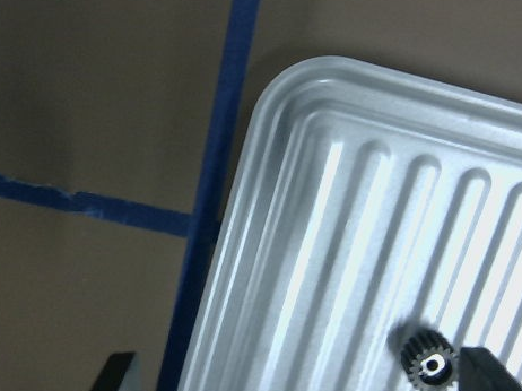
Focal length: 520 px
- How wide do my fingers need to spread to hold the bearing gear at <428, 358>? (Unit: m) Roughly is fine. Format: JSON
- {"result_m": 0.02}
